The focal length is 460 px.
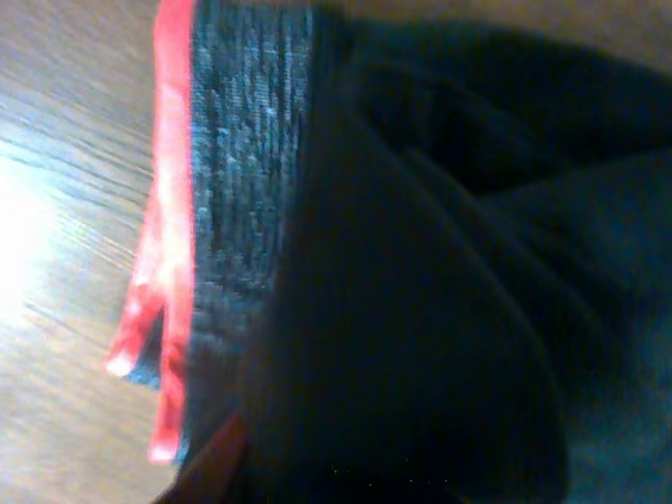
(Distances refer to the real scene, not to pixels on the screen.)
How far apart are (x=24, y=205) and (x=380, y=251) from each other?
165 mm

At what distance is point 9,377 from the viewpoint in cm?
21.9

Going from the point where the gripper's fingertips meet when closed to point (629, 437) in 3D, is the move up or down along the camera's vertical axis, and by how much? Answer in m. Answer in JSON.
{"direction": "down", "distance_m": 0.039}

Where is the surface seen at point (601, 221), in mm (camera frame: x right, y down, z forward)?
(99, -11, 175)

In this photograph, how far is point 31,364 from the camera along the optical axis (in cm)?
21.6

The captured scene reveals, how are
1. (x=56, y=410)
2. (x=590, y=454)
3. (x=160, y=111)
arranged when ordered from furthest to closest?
(x=56, y=410), (x=590, y=454), (x=160, y=111)

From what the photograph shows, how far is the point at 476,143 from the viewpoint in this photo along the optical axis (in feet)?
0.584

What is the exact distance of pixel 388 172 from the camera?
16.0cm

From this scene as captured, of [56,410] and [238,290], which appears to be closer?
[238,290]

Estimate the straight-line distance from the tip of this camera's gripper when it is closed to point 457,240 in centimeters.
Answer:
8.5

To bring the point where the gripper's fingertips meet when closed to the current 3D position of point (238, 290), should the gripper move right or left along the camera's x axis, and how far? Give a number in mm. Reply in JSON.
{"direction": "left", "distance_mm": 33}

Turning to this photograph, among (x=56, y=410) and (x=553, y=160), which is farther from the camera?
(x=56, y=410)

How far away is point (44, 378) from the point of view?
218mm

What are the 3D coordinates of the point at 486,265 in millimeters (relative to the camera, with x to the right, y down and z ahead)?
(51, 4, 157)

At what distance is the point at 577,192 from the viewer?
17.5 cm

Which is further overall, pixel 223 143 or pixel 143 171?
pixel 143 171

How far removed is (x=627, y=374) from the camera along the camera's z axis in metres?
0.181

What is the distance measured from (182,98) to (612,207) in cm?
16.3

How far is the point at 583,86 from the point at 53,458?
30.3 centimetres

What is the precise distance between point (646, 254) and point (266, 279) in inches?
5.66

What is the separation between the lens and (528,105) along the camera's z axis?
177 mm

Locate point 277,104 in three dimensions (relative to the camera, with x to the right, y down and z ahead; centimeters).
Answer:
(-2.1, -5.3, 16.1)

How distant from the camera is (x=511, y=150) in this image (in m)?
0.178

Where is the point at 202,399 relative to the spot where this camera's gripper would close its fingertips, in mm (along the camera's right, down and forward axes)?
(-50, 28, 94)

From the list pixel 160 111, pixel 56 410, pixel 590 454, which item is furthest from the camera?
pixel 56 410

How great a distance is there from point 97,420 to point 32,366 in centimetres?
4.2

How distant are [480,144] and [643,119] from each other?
0.060 metres
